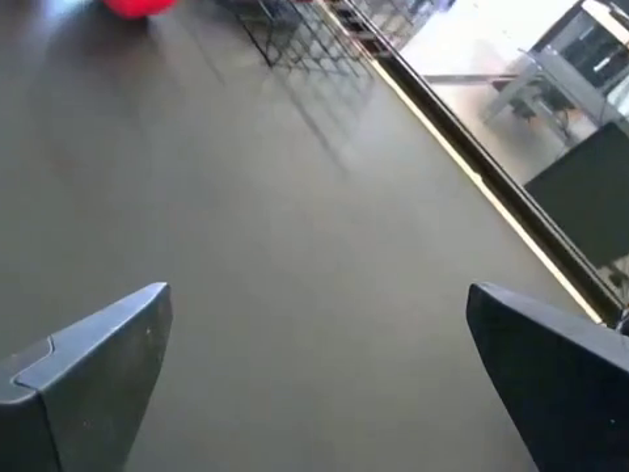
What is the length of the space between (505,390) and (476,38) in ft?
12.391

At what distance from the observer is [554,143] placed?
9.346 ft

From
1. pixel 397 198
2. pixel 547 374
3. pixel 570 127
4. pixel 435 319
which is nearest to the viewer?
pixel 547 374

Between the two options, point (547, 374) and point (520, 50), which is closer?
point (547, 374)

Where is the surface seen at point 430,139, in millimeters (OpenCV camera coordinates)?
(119, -99, 446)

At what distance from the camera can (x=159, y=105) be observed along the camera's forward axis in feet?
0.911

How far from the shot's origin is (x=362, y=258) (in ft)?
0.967

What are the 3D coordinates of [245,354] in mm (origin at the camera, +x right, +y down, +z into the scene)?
(-35, 59, 211)

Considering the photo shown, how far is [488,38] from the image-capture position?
328.5 centimetres

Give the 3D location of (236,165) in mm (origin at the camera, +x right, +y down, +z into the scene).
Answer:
(-52, -47, 282)

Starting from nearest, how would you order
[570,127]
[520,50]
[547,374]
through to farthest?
1. [547,374]
2. [570,127]
3. [520,50]

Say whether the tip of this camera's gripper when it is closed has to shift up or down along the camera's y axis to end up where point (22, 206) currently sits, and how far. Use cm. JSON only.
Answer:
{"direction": "up", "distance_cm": 3.3}

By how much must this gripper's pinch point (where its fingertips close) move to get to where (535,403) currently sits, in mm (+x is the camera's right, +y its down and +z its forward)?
(39, 14, -24)

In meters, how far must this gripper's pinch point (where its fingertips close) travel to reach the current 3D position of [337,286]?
0.160

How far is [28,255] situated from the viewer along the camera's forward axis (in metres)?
0.184

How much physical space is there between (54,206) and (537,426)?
21.5 cm

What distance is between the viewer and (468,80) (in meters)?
2.975

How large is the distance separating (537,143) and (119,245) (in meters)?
3.170

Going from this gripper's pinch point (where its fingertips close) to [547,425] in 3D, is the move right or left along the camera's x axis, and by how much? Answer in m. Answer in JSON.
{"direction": "right", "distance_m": 0.040}

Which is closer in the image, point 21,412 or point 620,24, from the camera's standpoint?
point 21,412

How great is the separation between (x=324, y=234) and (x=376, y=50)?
300 millimetres

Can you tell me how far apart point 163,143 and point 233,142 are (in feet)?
0.168

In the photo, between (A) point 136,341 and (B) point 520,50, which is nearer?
(A) point 136,341

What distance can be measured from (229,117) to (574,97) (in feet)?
8.992

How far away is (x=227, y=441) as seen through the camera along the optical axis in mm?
185

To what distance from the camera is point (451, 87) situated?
273.6 cm

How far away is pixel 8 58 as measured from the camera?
0.780 feet
